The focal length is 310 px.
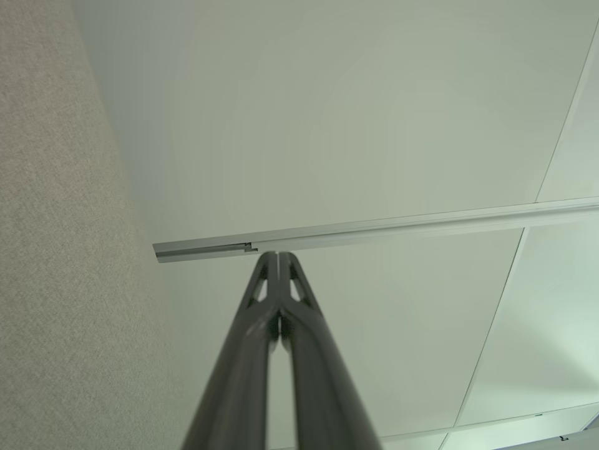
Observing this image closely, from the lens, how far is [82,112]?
0.874 ft

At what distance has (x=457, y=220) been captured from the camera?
0.753 metres

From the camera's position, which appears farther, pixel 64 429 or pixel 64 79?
pixel 64 79

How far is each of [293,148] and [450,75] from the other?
342mm

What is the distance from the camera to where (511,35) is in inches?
23.40

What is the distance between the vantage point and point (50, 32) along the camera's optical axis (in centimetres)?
23.4

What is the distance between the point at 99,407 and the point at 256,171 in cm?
52.8

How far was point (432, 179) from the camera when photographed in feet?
2.341

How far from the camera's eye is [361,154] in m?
0.683

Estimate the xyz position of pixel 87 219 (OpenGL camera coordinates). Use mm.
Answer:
(-179, 5, -247)

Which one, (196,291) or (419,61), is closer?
(419,61)

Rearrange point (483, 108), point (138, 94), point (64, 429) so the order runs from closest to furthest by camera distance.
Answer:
point (64, 429)
point (138, 94)
point (483, 108)

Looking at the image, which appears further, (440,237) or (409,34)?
(440,237)

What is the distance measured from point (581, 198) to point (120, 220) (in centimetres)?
98.0

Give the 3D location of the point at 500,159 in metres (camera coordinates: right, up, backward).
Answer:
(0.441, 0.144, -0.689)

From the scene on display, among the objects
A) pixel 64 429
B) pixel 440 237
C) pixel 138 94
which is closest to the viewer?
pixel 64 429

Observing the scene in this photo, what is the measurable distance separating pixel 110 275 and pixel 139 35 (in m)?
0.477

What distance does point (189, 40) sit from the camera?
549mm

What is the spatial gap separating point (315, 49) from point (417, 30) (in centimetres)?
19.2

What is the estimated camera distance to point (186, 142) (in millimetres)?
628

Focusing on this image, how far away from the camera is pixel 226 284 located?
0.785 m

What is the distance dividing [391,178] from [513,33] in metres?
0.347

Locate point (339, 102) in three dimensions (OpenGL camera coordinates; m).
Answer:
(0.081, 0.247, -0.634)
